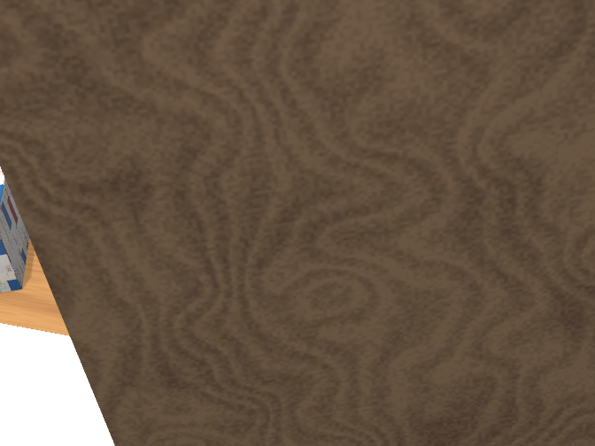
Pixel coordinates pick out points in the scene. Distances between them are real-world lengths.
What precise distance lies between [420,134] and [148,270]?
75mm

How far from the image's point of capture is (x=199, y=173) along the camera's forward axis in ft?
0.805

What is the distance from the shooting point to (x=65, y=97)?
22.8 cm

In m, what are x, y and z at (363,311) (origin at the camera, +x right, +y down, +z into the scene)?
(0.017, 0.023, 0.281)

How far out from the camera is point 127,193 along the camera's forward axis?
0.247 m

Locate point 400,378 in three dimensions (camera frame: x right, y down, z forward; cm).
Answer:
(2.9, 4.3, 30.0)

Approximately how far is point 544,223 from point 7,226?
0.685 metres

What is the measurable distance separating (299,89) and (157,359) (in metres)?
0.092

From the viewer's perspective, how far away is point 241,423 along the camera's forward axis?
0.307 meters

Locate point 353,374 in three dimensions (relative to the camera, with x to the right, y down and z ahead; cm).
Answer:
(1.6, 4.2, 29.7)

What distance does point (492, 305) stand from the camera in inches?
11.19

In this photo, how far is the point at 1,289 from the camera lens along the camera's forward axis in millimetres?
892

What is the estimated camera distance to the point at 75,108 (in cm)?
23.0

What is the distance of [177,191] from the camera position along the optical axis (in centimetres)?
24.8

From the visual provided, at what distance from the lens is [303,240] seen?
262 millimetres
